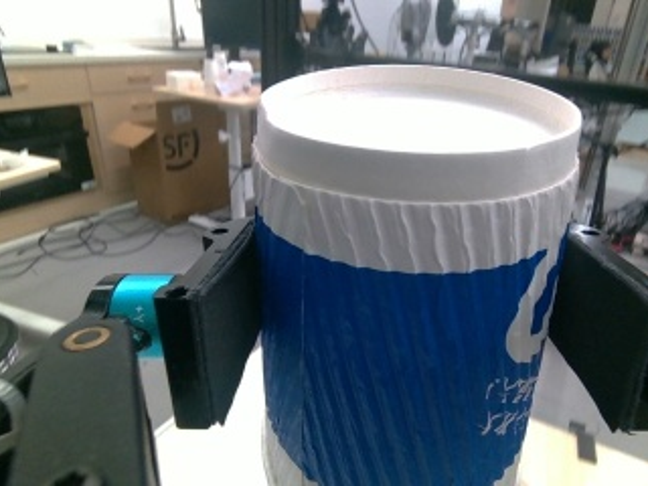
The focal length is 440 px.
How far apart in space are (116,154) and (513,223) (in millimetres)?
2747

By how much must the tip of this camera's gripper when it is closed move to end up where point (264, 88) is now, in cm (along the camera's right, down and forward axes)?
(-17.7, -42.0, 107.4)

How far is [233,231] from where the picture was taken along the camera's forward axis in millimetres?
95

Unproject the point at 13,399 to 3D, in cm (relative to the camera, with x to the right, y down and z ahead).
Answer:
(-4.4, 2.2, 6.6)

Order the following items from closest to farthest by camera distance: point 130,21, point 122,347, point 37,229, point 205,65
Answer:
1. point 122,347
2. point 205,65
3. point 37,229
4. point 130,21

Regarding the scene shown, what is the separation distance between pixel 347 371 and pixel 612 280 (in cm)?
5.0

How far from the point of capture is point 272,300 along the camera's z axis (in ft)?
0.274

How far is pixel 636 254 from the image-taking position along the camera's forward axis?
2.327 meters

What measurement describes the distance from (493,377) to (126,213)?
8.904 ft

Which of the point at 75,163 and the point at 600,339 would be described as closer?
the point at 600,339

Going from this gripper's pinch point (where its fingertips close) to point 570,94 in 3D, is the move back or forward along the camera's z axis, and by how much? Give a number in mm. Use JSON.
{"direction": "forward", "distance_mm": 701}

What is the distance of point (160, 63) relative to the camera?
2.560m

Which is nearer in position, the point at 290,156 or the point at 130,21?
the point at 290,156

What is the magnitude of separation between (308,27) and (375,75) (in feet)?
3.808

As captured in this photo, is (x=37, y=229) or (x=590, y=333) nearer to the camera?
(x=590, y=333)

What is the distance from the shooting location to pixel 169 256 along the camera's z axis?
6.949ft

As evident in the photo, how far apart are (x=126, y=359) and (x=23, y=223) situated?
8.513ft

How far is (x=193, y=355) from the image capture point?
75 millimetres

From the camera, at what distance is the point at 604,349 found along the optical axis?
77mm

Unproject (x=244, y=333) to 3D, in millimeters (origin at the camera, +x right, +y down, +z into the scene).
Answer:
(-16, 18, 89)

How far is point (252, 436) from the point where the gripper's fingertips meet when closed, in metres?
0.470

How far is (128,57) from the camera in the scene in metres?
2.399

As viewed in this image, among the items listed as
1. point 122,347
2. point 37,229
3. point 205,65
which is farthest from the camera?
point 37,229

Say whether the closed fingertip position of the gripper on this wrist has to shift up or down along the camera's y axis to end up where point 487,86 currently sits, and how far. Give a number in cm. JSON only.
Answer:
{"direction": "up", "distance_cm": 4.0}

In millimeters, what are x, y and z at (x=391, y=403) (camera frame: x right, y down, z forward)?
(12, 28, 75)

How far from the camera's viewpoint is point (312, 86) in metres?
0.091

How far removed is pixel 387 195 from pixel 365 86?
0.043 meters
